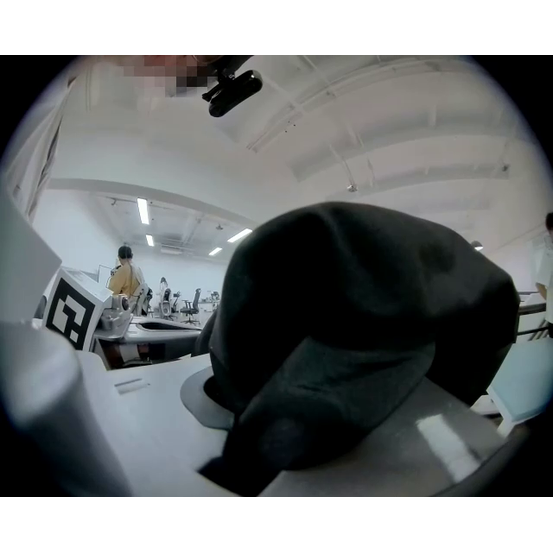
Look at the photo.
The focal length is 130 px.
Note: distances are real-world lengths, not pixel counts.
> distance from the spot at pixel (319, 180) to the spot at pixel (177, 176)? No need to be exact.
2.8 m
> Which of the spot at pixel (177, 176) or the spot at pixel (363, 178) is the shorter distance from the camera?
The spot at pixel (177, 176)
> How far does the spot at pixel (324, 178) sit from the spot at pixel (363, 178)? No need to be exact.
0.9 m
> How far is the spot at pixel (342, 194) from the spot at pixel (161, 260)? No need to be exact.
6.8 m
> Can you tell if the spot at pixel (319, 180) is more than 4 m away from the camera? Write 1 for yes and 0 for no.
0
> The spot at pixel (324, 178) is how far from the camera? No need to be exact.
2.4 m
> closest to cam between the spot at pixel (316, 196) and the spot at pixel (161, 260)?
The spot at pixel (316, 196)
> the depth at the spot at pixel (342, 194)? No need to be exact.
2.9 m
